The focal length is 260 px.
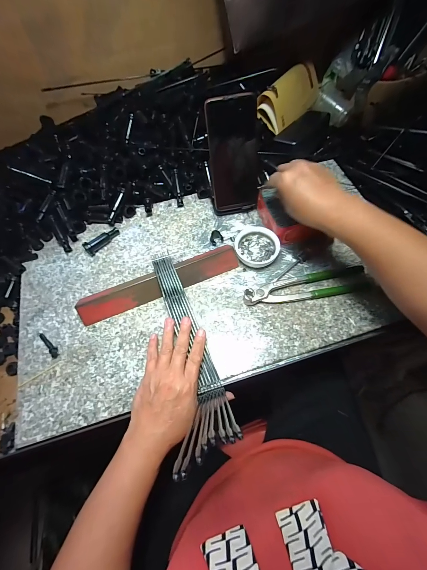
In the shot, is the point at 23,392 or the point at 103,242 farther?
the point at 103,242

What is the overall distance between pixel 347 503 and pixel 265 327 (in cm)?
21.0

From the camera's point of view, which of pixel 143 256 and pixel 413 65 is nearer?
pixel 143 256

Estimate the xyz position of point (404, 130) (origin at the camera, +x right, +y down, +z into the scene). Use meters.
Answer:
(0.361, -0.291, 0.484)

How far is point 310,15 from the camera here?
0.456 m

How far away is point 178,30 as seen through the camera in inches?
19.10

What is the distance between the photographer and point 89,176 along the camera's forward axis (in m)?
0.465

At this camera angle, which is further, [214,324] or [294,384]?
[294,384]

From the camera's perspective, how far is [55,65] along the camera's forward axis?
1.555 ft

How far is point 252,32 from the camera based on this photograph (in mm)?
437

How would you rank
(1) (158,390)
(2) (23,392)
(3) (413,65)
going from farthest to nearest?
(3) (413,65) → (2) (23,392) → (1) (158,390)

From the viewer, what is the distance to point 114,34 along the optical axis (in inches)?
17.85

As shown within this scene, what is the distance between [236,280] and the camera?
42.4 centimetres

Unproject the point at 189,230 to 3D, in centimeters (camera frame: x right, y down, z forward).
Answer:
(-4.5, -10.1, 47.7)

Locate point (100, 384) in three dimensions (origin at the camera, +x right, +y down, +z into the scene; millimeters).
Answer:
(-157, 138, 358)

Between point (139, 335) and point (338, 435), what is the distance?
384mm

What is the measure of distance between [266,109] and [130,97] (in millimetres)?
271

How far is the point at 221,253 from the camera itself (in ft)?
1.399

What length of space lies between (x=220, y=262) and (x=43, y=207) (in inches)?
13.18

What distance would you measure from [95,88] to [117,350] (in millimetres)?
515

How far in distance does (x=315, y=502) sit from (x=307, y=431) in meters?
0.268

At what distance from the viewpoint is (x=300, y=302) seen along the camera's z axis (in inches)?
15.87

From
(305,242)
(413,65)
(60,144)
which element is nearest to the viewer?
(305,242)
